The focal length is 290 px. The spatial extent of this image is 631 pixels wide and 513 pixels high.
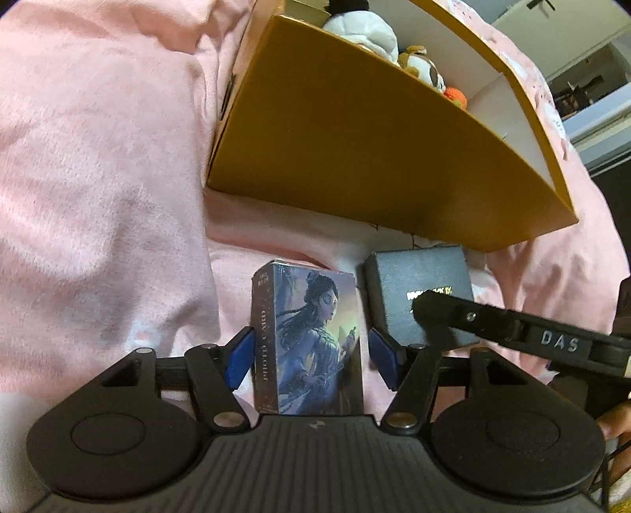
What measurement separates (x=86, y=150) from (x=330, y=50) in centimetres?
8.7

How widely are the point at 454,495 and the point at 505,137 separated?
1.173 ft

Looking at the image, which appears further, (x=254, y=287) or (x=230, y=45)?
(x=230, y=45)

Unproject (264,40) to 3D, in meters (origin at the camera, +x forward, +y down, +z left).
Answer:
(0.075, -0.074, 0.017)

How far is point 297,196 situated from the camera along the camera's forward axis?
0.17m

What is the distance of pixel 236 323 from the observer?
149 millimetres

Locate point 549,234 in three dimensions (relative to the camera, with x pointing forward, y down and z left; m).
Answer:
(0.248, -0.033, -0.260)

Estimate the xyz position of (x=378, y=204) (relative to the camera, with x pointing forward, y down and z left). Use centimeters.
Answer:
(18.7, -4.0, -4.1)

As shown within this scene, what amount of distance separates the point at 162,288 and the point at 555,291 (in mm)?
346

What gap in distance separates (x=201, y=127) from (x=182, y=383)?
139 millimetres

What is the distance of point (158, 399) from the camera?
0.199 ft

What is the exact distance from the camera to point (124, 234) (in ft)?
0.28

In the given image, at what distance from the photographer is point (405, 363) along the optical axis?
0.329 ft

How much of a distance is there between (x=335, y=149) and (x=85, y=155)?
0.351ft

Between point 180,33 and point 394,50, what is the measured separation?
0.17 metres

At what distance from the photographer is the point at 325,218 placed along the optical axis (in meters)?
0.20

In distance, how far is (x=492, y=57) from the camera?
0.23 meters

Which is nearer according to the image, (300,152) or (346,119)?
(346,119)

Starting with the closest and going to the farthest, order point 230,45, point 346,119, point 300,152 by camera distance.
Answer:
point 346,119
point 300,152
point 230,45

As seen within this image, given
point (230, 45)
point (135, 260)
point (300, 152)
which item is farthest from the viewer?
point (230, 45)

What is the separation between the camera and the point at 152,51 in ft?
0.37

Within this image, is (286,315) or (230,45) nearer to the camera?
(286,315)

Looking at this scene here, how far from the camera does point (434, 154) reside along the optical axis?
13.0cm
